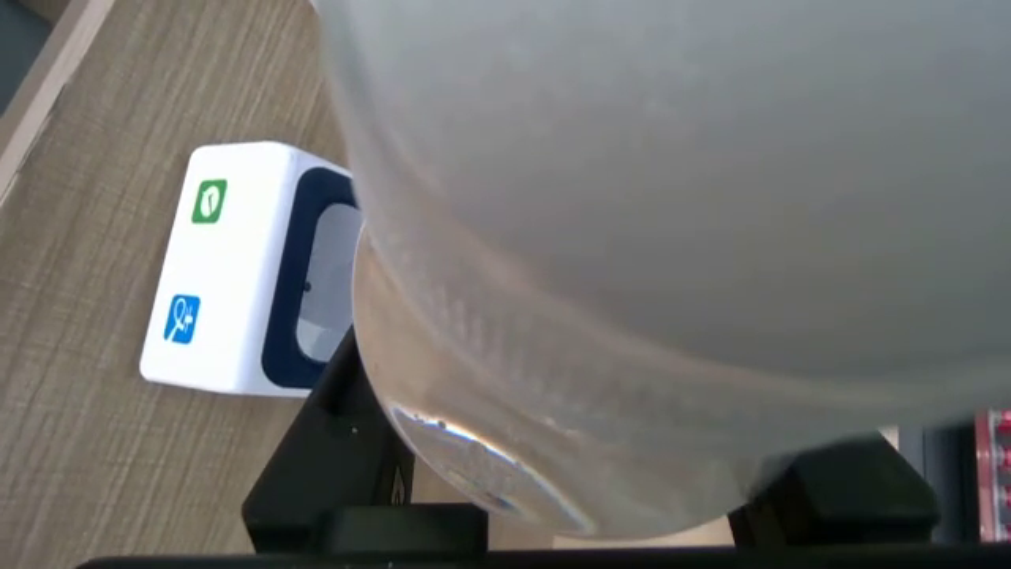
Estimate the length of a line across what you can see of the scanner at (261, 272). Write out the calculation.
Physical size ~ 8.7 cm
Edges: (232, 395), (292, 147)
Apparent size = sqrt((292 - 232)**2 + (395 - 147)**2) = 255 px
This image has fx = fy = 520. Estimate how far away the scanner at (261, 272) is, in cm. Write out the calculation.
Distance = focal length * physical size / apparent size = 520 * 8.7 / 255 = 17.7 cm
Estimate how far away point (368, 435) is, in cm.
7.9
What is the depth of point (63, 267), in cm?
17.1
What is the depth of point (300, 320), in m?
0.18
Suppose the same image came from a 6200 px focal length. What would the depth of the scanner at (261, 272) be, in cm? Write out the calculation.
Distance = focal length * physical size / apparent size = 6200 * 8.7 / 255 = 211.5 cm
